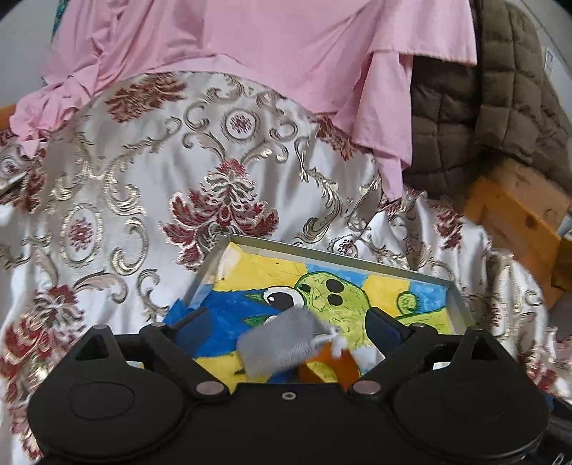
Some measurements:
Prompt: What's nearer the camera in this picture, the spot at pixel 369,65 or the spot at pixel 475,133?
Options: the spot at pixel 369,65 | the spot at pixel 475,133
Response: the spot at pixel 475,133

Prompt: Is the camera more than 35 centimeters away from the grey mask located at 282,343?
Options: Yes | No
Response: No

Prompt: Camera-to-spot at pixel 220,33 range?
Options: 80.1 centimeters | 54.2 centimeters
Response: 54.2 centimeters

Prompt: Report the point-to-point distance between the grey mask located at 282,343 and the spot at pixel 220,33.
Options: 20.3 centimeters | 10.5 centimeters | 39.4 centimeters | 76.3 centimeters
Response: 76.3 centimeters

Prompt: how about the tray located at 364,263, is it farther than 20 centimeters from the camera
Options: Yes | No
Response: Yes

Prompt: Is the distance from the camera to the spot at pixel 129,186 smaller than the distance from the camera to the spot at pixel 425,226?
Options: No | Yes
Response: Yes

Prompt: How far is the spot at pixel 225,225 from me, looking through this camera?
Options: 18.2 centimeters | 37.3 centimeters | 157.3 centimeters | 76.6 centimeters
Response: 37.3 centimeters

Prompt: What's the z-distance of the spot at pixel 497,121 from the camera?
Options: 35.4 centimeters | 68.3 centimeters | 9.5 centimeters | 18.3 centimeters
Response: 35.4 centimeters

